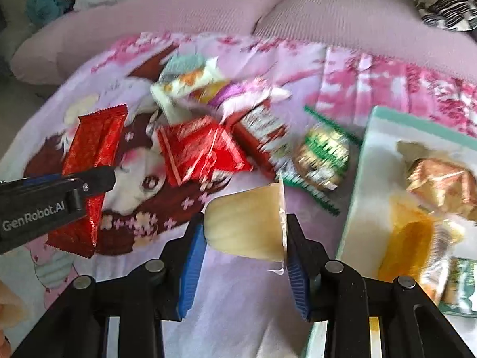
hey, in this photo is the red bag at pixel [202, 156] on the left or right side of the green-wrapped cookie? left
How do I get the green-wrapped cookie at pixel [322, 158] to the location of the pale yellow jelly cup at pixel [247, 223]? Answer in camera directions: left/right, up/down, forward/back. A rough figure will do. left: 6 centimetres, down: 3 centimetres, back: 9 centimetres
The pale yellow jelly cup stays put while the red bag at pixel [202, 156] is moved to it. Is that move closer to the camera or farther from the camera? closer
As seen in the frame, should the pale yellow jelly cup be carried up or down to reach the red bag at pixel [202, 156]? up
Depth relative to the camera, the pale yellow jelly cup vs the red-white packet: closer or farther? closer
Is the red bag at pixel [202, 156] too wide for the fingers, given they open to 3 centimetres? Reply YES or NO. YES
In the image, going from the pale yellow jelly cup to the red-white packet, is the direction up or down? up
